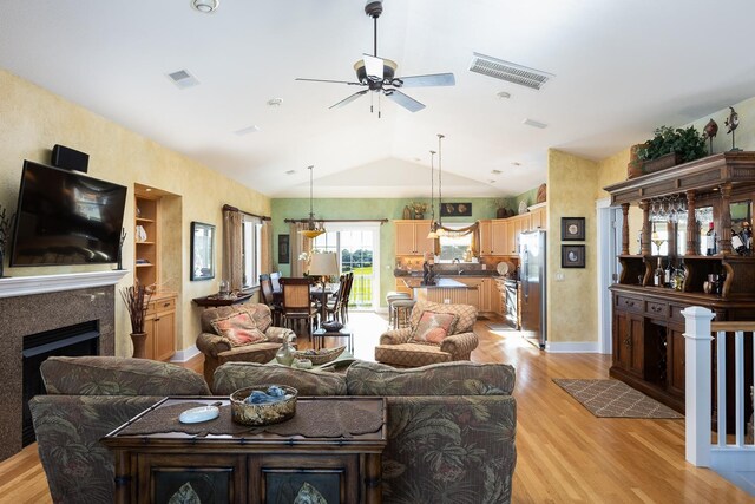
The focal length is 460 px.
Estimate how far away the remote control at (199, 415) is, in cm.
184.6
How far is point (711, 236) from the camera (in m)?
4.238
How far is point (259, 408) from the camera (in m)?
1.809
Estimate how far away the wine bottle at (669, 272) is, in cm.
476.6
